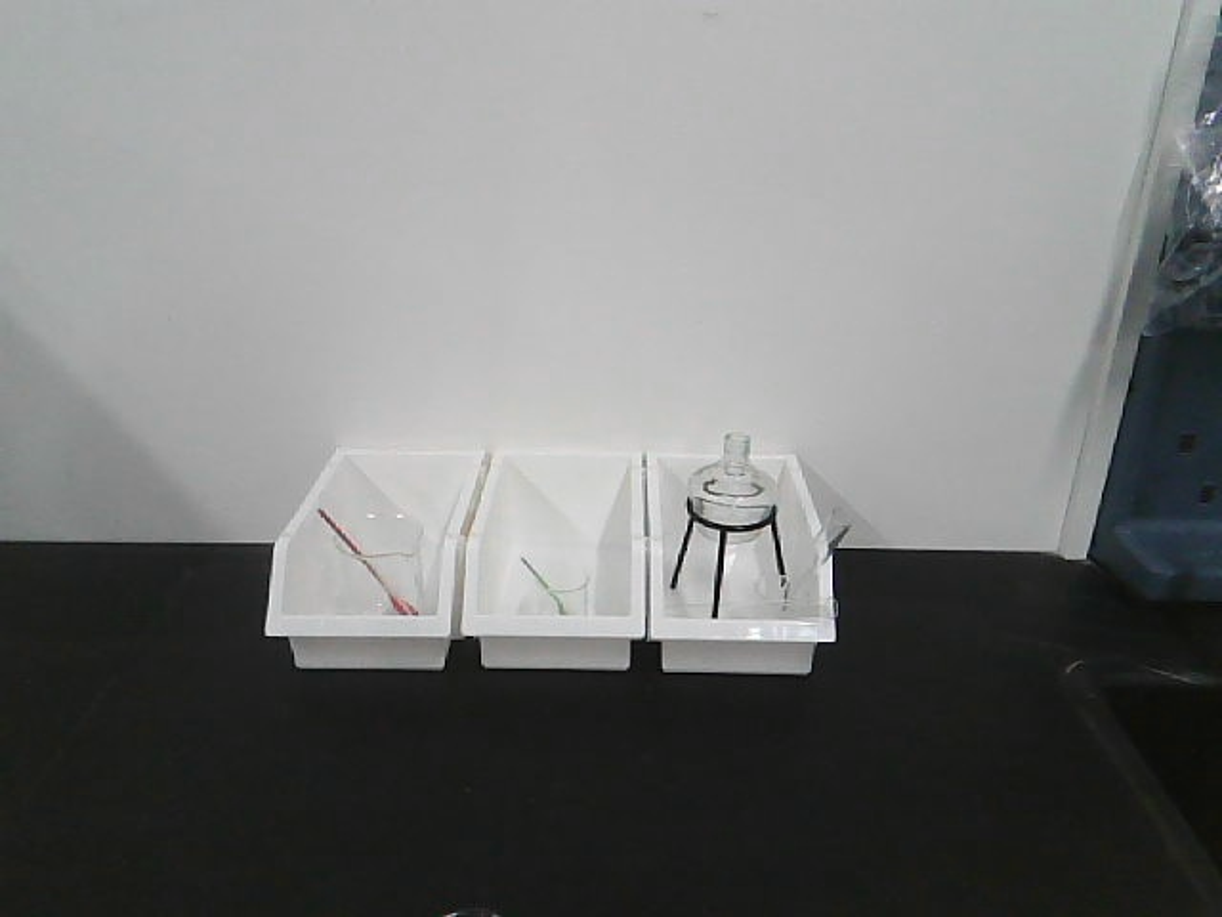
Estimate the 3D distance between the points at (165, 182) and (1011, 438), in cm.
86.4
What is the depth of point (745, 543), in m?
0.999
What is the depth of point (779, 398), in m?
0.941
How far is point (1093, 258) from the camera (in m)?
0.885
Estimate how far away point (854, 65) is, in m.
0.821
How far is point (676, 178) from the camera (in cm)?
85.7
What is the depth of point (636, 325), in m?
0.916
